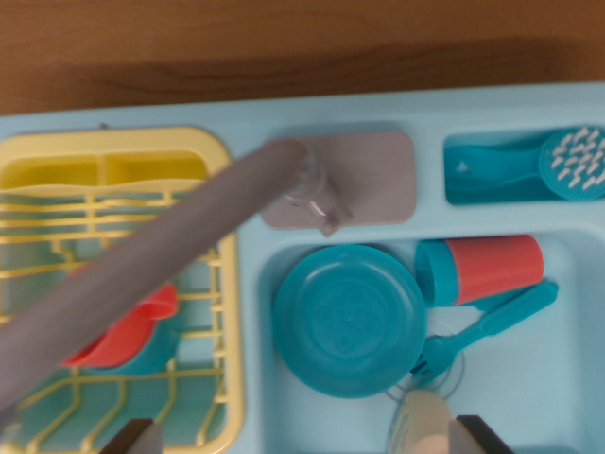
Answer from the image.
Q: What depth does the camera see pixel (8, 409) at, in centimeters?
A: I'd say 14.1 centimetres.
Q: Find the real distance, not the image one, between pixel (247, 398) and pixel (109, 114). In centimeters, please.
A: Approximately 17.6 centimetres.
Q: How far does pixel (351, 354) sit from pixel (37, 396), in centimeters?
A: Close to 19.1 centimetres.
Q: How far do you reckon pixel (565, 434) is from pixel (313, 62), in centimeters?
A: Close to 30.5 centimetres.
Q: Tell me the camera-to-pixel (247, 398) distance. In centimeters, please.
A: Looks like 32.1 centimetres.
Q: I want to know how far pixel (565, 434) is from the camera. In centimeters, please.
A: The camera is 37.7 centimetres from pixel (565, 434).
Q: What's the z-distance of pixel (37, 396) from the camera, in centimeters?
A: About 34.5 centimetres from the camera.
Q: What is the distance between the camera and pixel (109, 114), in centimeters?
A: I'd say 32.7 centimetres.
